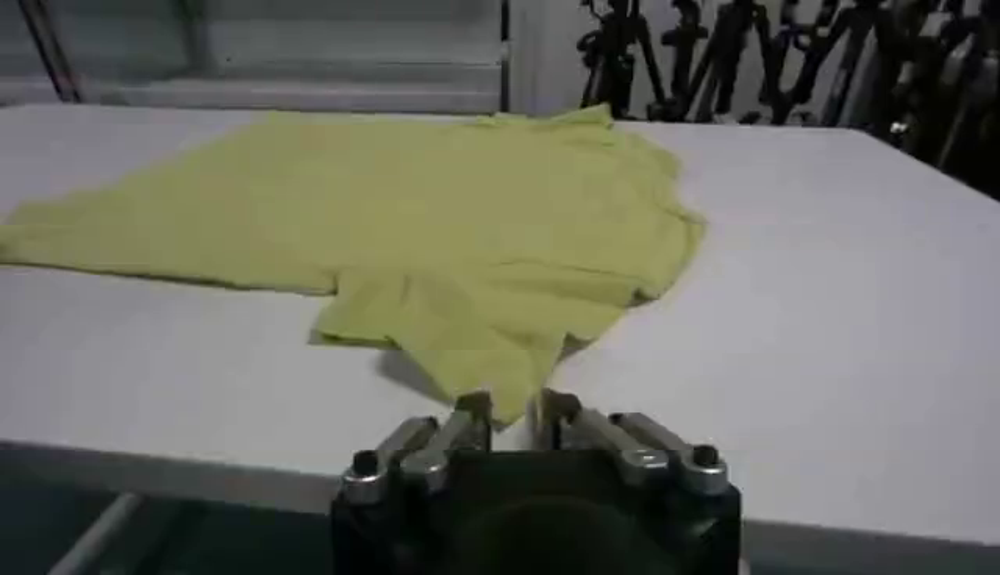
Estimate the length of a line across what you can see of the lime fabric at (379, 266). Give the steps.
Real size ≈ 39.1 cm
Opposite edges: (90, 270), (686, 262)
Size in pixels = √((686 - 90)² + (270 - 262)²) = 596 px
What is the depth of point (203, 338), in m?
0.273
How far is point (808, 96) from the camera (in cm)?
129.8
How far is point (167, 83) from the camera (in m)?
1.265
